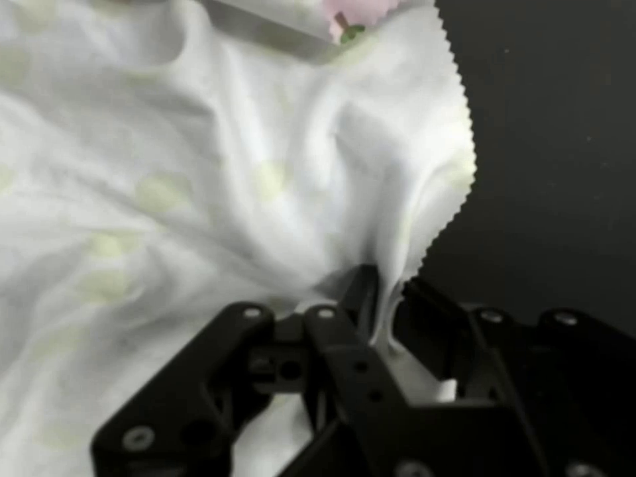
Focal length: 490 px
Input: Distance of the dotted white cloth near column 187, row 193 from the lens?
(a) 83 millimetres
(b) 158 millimetres
(c) 44 millimetres
Output: (b)
Input: What is the Euclidean distance between the surface at column 194, row 305 and the dotted white cloth near column 187, row 193?
(a) 19 millimetres
(b) 79 millimetres
(c) 161 millimetres
(d) 39 millimetres
Output: (d)
Input: How far is it from the surface at column 403, row 250 over to the surface at column 276, row 86?
(a) 29 millimetres
(b) 104 millimetres
(c) 44 millimetres
(d) 68 millimetres
Output: (d)
Input: How far is the surface at column 174, row 69 to the surface at column 485, row 143?
(a) 103 millimetres
(b) 207 millimetres
(c) 51 millimetres
(d) 414 millimetres
Output: (a)
